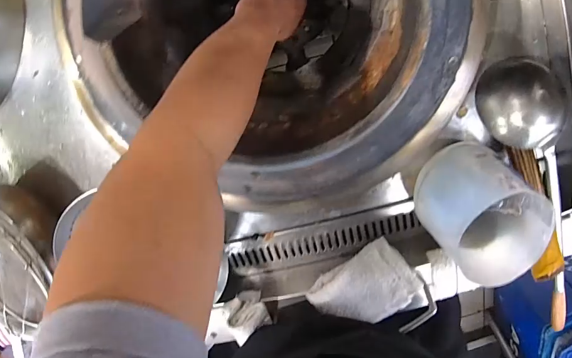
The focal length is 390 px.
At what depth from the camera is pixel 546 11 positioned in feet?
1.41

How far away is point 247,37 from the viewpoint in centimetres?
35.5

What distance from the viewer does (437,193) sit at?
0.45 metres

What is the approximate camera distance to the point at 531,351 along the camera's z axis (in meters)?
1.10

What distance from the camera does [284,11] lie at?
0.43 meters

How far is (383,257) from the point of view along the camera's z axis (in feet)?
1.73

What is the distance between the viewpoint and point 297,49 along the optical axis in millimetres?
675

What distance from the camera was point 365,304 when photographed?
522 mm

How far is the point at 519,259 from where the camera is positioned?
45.0 centimetres
